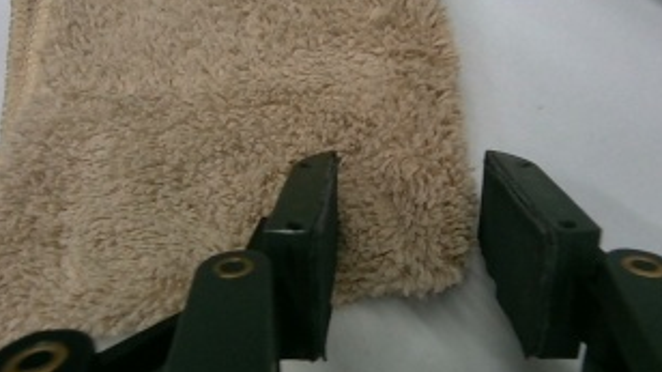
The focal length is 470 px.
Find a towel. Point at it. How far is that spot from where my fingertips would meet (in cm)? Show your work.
Where the fingertips would meet: pixel (407, 186), depth ≈ 11.2 cm
Towel: pixel (218, 106), depth ≈ 12.4 cm
Ahead = object depth - fingertip depth = 12.4 - 11.2 = 1.2 cm
Right of the fingertips ≈ -4.9 cm
Down from the fingertips ≈ -2.0 cm
Straight-line distance = √(ahead² + right² + down²) = √(1.2² + (-4.9)² + (-2.0)²) = 5.4 cm
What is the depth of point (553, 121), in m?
0.127
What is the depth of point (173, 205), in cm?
10.7
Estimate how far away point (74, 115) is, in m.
0.128
